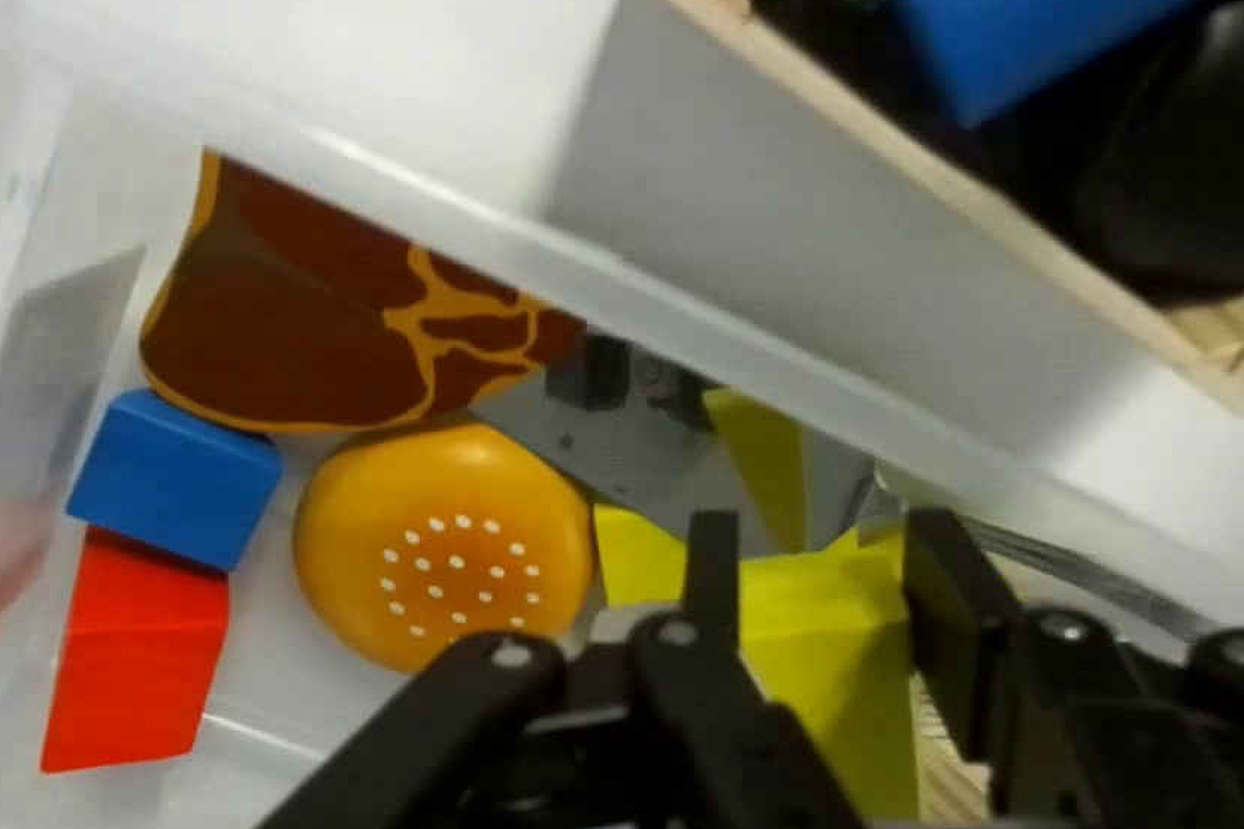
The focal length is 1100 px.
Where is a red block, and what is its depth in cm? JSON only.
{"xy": [139, 651], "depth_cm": 23.4}
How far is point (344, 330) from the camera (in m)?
0.22
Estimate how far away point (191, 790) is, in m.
0.32
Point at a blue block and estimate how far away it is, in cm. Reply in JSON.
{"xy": [176, 483], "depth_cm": 23.0}
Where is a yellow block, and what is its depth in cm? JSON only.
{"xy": [838, 651], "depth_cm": 16.2}
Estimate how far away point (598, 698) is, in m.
0.12
